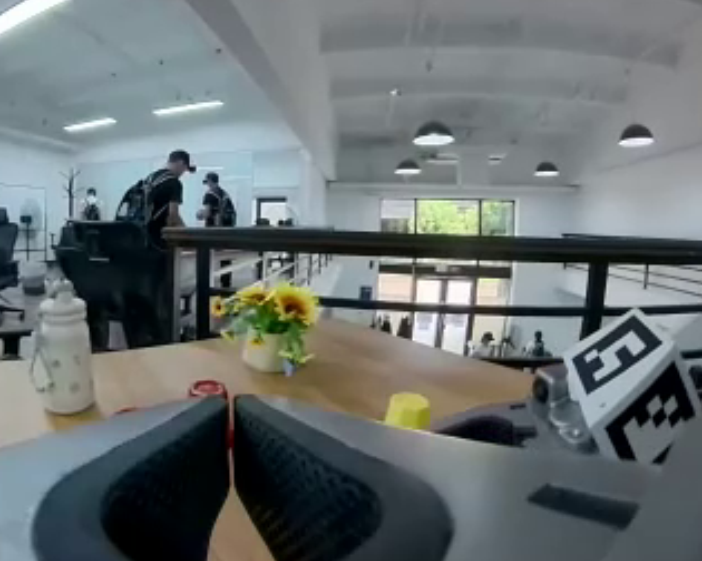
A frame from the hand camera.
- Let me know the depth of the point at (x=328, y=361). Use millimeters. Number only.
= 727
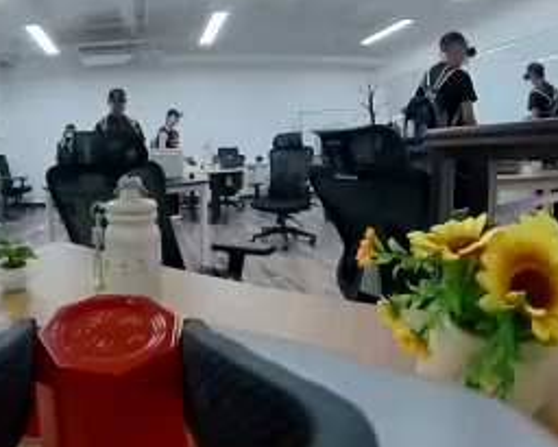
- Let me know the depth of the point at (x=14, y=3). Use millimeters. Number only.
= 2773
